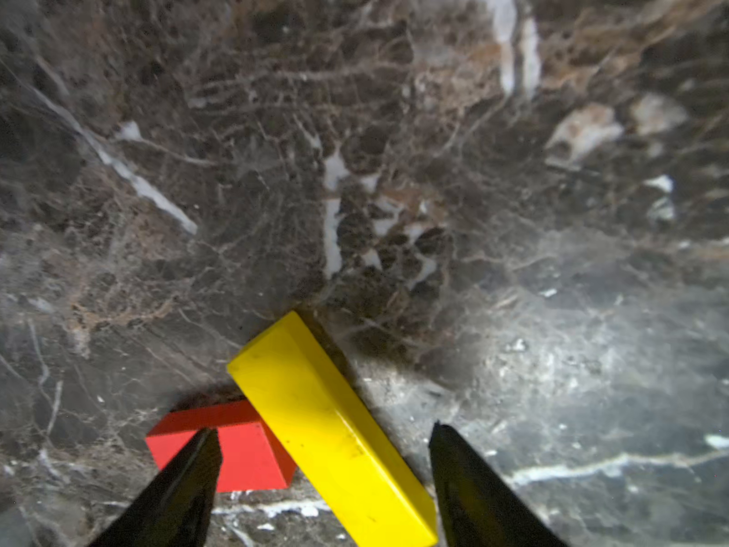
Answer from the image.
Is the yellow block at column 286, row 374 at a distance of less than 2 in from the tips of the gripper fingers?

yes

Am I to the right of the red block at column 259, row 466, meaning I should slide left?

yes

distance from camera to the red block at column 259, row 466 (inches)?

Around 4.6 in.

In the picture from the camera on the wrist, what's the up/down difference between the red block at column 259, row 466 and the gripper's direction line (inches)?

Jog 1.1 in down.

